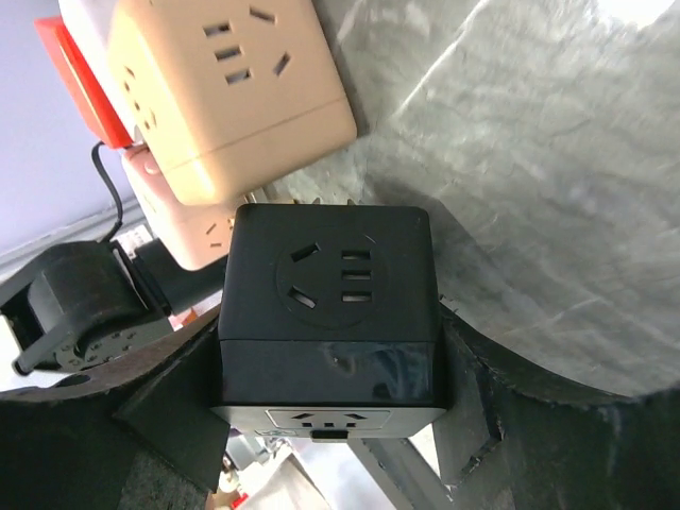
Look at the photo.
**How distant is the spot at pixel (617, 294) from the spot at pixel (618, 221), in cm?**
Approximately 2.0 centimeters.

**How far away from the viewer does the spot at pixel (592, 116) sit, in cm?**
Approximately 8.3 centimeters.

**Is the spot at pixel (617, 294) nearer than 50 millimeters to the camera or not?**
No.

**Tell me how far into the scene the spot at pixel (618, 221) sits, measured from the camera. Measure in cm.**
Approximately 8.9 centimeters.

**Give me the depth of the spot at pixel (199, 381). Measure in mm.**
Approximately 101 millimeters.

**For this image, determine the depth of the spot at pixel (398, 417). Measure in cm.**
Approximately 10.8 centimeters.

